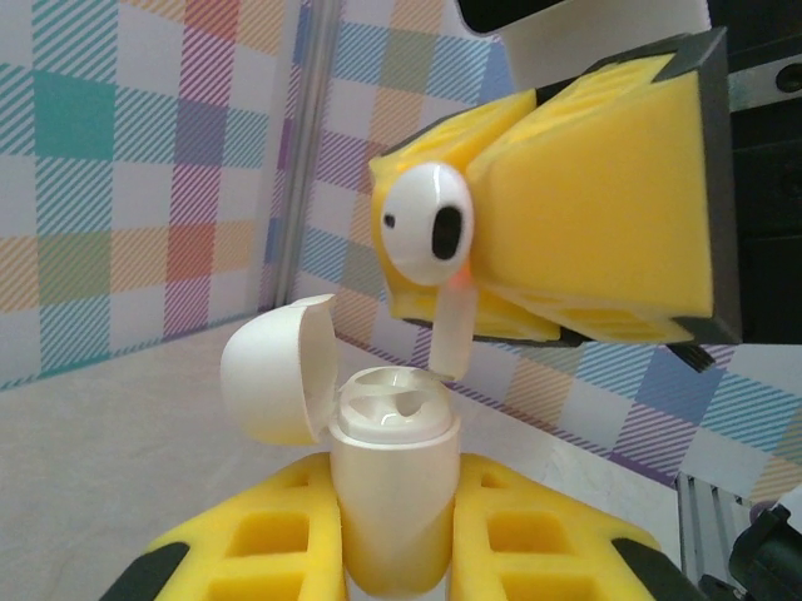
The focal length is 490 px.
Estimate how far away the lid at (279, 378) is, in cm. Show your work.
True size ≈ 2.0 cm
Endpoints: (279, 308), (279, 443)
Size in the image = 443 - 308 = 135 px
Depth = focal length * true size / size in the image = 490 * 2.0 / 135 = 7.3 cm
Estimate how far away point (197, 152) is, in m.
0.71
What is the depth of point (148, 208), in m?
0.67
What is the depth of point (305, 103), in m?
0.85
